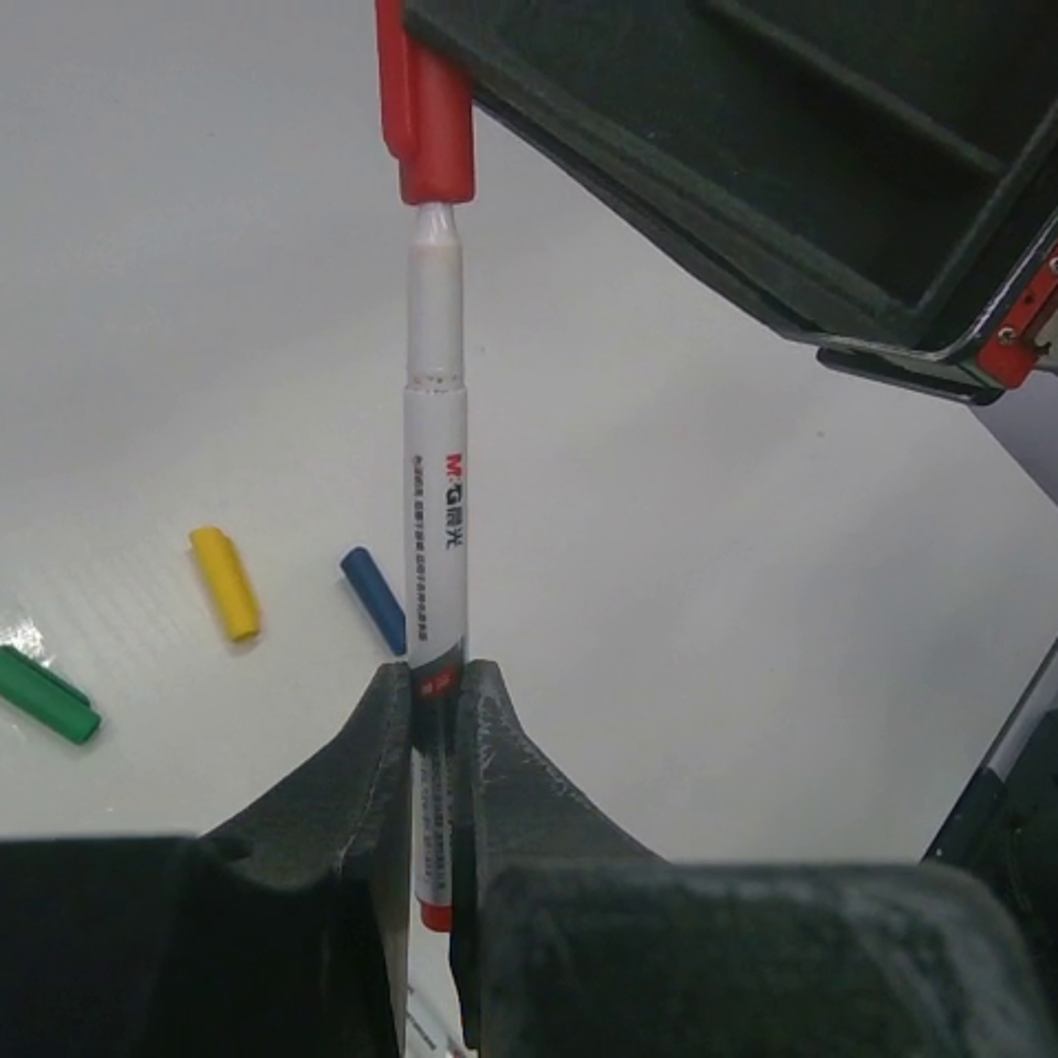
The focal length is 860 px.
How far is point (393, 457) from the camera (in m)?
0.357
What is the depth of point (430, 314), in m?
0.119
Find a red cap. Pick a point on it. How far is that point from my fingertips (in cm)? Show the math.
Where the fingertips would meet: pixel (441, 681), depth: about 14.8 cm
Red cap: pixel (426, 98), depth: about 11.4 cm
Forward = object depth - fingertip depth = 11.4 - 14.8 = -3.4 cm
Right of the fingertips: about 0.0 cm
Down from the fingertips: about -8.4 cm
Straight-line distance = sqrt(forward^2 + right^2 + down^2) = sqrt((-3.4)^2 + 0.0^2 + (-8.4)^2) = 9.1 cm
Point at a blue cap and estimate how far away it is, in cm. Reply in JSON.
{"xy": [358, 567], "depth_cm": 31.5}
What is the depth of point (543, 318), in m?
0.429
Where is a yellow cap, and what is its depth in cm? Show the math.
Pixel: (221, 563)
Edge pixels: (206, 528), (249, 636)
Apparent size = sqrt((249 - 206)^2 + (636 - 528)^2) = 116 px
Real size: about 4.2 cm
Distance = focal length * real size / apparent size = 860 * 4.2 / 116 = 31.1 cm
